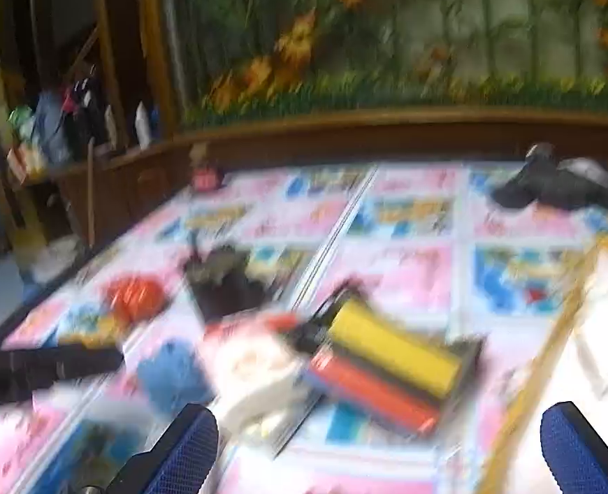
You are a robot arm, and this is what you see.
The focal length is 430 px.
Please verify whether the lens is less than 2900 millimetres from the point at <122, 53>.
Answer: Yes
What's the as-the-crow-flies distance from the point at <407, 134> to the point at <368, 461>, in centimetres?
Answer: 123.6 centimetres
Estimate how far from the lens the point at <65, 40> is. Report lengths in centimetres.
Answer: 189.5 centimetres
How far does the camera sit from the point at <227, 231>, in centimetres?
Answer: 57.8 centimetres
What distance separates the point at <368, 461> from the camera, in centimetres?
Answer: 23.1 centimetres
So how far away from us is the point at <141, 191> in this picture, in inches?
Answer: 68.6 inches
